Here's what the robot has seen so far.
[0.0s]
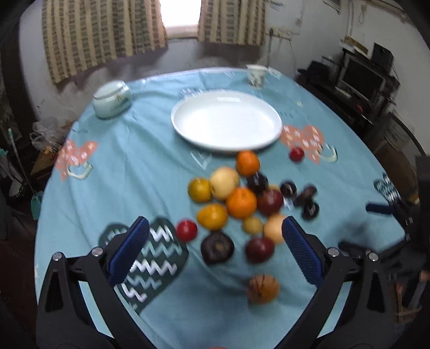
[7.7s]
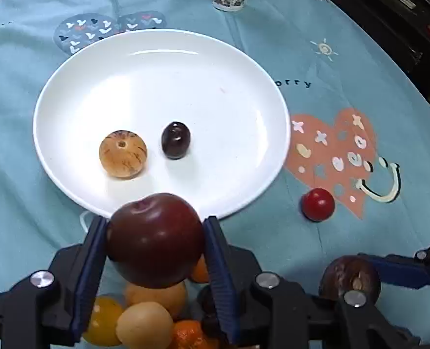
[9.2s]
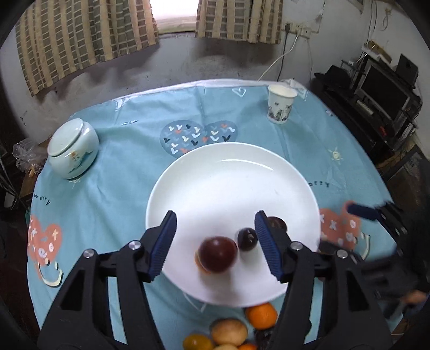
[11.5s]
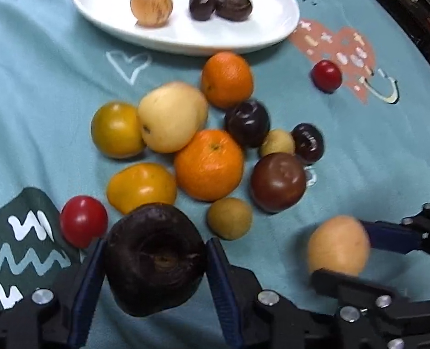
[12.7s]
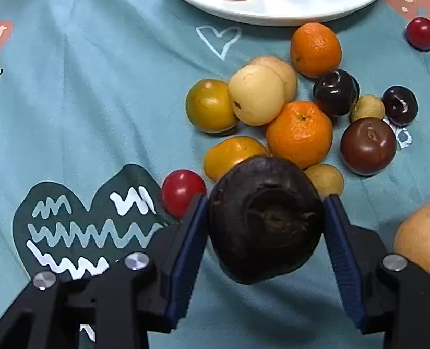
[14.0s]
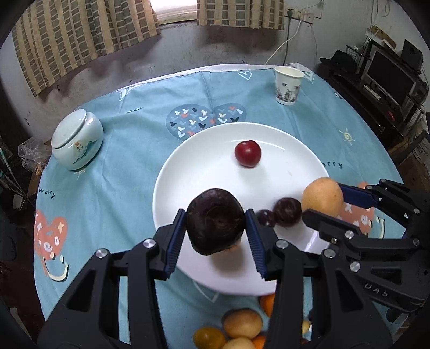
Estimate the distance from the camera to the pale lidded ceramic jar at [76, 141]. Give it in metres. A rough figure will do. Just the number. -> 0.23
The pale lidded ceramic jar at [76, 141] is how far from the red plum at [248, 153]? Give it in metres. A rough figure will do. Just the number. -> 0.31
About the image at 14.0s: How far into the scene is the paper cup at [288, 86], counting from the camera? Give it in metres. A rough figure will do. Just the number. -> 0.31
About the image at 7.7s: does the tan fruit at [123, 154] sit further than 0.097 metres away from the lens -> yes
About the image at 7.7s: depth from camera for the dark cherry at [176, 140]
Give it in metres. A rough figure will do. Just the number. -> 0.26
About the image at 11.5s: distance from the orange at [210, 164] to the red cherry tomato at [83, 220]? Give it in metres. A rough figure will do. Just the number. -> 0.08
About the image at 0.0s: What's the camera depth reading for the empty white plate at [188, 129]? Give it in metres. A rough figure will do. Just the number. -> 0.36
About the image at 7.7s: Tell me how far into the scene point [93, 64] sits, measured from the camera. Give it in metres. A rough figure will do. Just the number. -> 0.31
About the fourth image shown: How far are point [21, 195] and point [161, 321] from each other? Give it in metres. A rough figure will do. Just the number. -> 0.13
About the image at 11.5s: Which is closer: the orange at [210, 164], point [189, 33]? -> orange at [210, 164]
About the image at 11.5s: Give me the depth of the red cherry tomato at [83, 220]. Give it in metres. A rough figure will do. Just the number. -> 0.15
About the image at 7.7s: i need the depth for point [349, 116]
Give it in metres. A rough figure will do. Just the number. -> 0.36
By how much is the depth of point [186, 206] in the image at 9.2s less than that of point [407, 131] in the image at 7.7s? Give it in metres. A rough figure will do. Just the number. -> 0.12
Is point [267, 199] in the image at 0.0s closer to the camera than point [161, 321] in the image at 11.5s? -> no
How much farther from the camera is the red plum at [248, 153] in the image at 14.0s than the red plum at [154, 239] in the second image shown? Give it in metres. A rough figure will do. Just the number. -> 0.13
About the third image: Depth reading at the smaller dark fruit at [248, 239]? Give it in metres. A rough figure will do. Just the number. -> 0.20
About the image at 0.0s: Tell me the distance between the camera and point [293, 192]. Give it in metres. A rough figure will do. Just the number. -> 0.25
